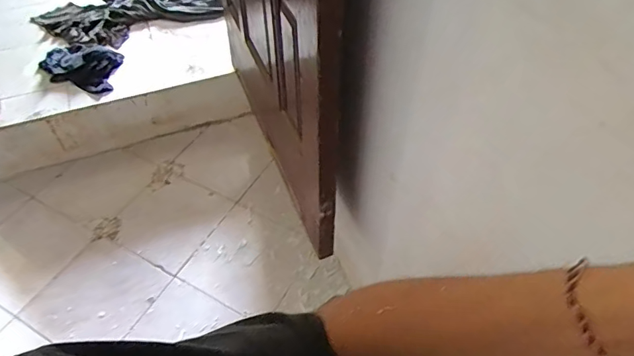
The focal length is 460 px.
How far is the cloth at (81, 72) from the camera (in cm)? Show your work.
Opposite edges: (38, 66), (113, 88)
Real span ≈ 27.6 cm
Span in the image = √((113 - 38)² + (88 - 66)²) = 78 px
Depth = focal length × real span / span in the image = 460 × 27.6 / 78 = 162.8 cm
